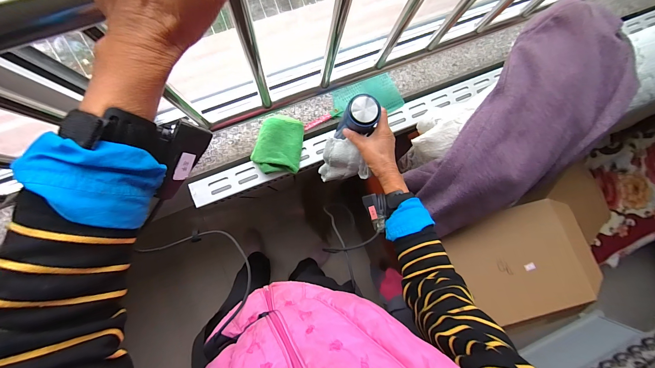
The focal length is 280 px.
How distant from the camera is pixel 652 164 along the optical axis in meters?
1.14

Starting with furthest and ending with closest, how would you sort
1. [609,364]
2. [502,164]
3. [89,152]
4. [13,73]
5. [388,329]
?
[609,364] > [502,164] > [13,73] > [388,329] > [89,152]

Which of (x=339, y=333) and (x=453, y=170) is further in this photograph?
(x=453, y=170)

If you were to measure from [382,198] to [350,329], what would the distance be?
0.920ft

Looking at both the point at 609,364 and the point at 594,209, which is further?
the point at 609,364

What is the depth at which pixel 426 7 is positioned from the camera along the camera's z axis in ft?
2.29

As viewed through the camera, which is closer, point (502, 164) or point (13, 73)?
point (13, 73)

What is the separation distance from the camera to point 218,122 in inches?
22.41

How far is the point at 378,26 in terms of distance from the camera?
0.65 meters

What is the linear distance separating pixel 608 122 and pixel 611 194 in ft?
2.82

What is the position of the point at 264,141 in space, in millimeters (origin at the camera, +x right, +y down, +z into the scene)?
(-150, -100, 658)

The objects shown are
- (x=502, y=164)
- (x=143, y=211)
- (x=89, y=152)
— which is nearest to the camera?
(x=89, y=152)

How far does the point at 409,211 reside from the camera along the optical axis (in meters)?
0.46

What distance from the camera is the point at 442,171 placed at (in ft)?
1.69

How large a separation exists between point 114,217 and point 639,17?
1421 millimetres

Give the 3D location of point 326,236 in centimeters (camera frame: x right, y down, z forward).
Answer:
(-0.6, 25.7, 134.6)

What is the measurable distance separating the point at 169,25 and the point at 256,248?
1.21 m

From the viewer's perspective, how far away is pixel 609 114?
510 millimetres

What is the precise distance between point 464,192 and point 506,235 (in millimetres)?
293

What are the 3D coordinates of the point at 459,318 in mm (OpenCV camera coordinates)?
(143, 147, 302)

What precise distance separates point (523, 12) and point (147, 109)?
822 mm

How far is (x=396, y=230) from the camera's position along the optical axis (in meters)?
0.46

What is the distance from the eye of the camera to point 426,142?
1.786 ft
